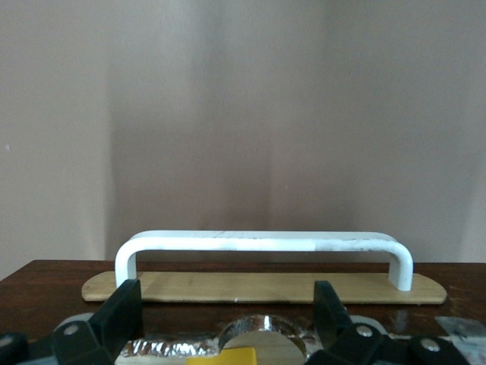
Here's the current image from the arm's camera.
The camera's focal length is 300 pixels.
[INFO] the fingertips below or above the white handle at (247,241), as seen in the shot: Below.
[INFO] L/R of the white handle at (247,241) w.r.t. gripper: Right.
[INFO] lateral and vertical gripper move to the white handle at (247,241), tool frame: Right: 1.1 centimeters; up: 2.7 centimeters.
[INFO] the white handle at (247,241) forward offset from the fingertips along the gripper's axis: 1.9 centimeters.
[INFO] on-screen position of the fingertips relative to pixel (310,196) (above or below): Below.
